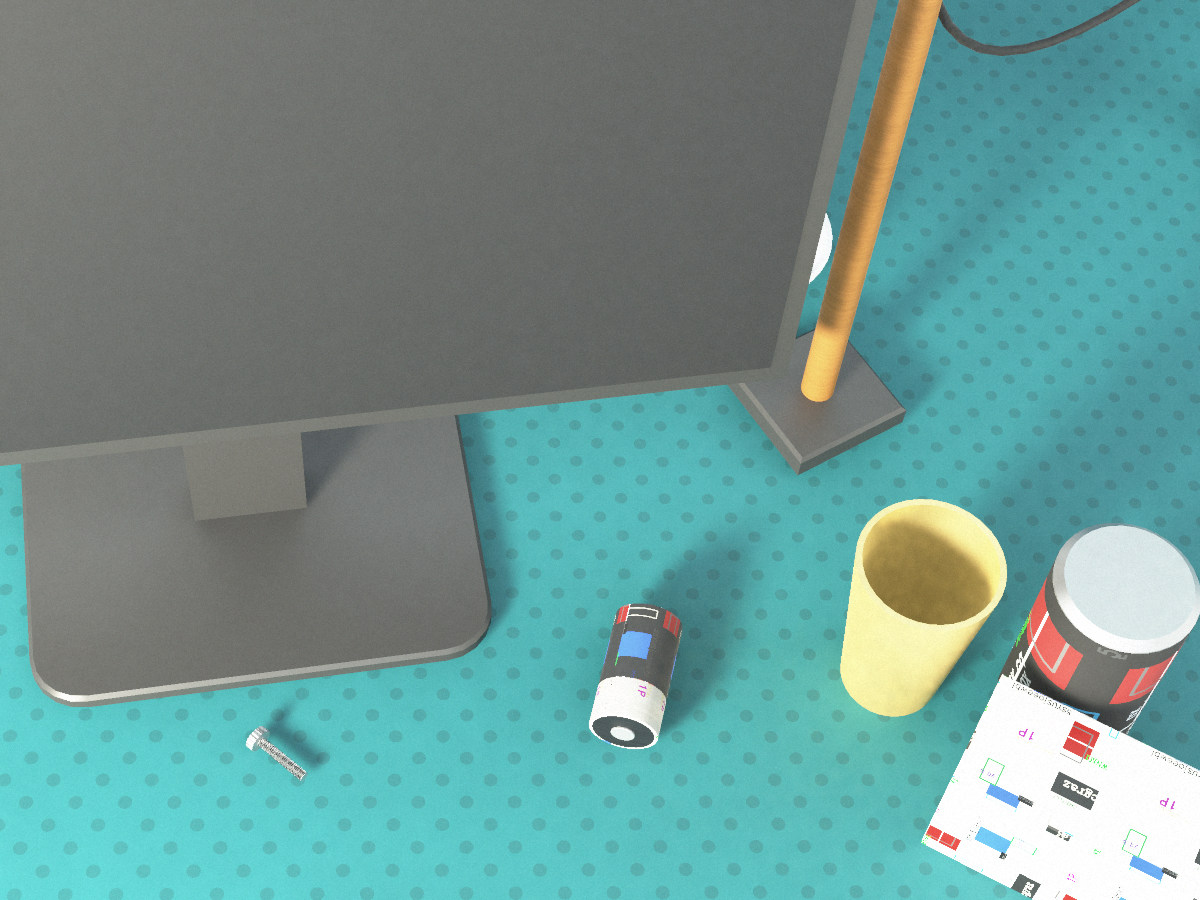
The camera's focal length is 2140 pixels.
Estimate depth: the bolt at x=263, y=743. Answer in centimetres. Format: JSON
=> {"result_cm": 99.1}
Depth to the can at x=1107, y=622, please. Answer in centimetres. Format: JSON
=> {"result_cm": 92.6}
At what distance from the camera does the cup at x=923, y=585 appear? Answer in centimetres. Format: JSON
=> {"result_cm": 101.9}
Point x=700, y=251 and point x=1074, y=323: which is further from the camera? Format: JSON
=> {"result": "point x=1074, y=323"}
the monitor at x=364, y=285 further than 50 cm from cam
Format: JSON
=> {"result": true}
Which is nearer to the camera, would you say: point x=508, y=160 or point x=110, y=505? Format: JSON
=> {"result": "point x=508, y=160"}
